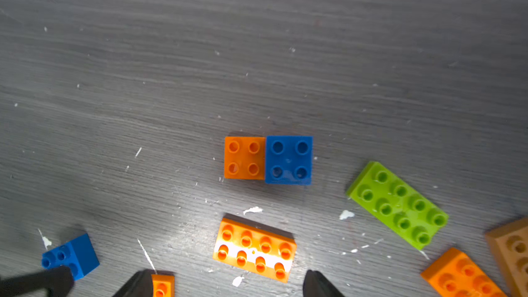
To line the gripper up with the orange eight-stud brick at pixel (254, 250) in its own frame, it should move 1.5 cm right and 4.8 cm down.
